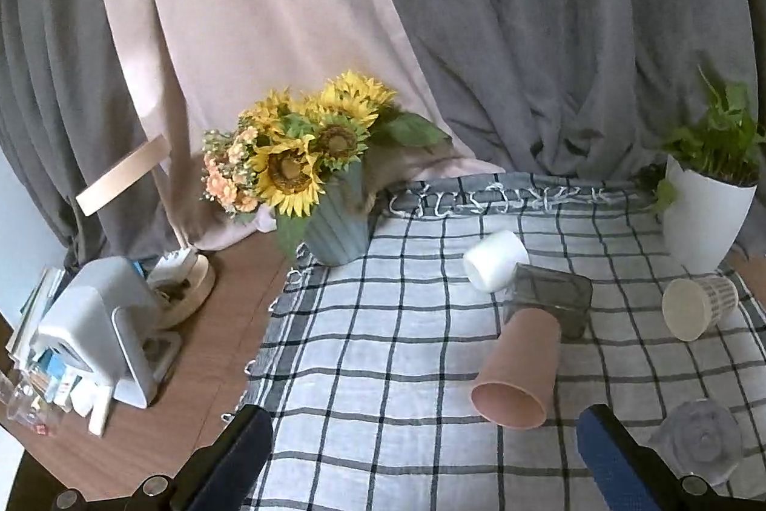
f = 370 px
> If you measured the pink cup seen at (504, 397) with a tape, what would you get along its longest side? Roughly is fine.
Approximately 0.12 m
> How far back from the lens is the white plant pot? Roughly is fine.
Approximately 0.38 m
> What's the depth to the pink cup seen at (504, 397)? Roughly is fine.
Approximately 0.35 m
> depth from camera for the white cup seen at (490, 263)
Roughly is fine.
Approximately 0.44 m
